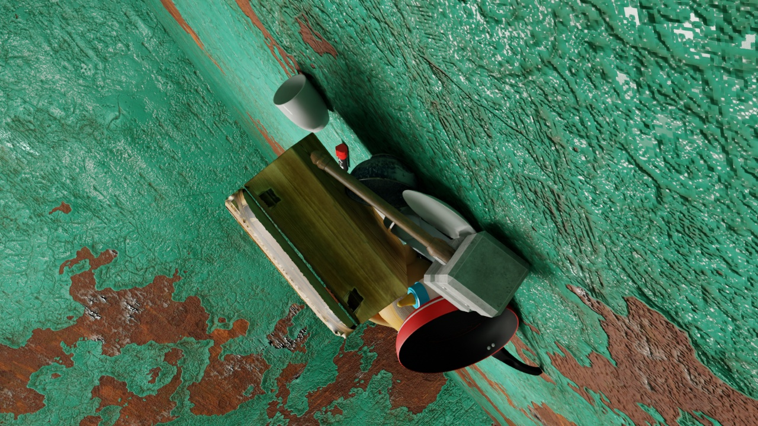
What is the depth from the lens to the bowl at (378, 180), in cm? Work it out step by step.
Edge pixels: (345, 190), (415, 189)
Real size parallel to the image plane ≈ 10.7 cm
Size in pixels = √((415 - 345)² + (190 - 189)²) = 70 px
Focal length ≈ 540 px
Distance from the camera = focal length × real size / size in pixels = 540 × 10.7 / 70 = 82.5 cm
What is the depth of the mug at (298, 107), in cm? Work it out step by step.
Edge pixels: (284, 82), (323, 129)
Real size parallel to the image plane ≈ 10.9 cm
Size in pixels = √((323 - 284)² + (129 - 82)²) = 61 px
Distance from the camera = focal length × real size / size in pixels = 540 × 10.9 / 61 = 96.5 cm
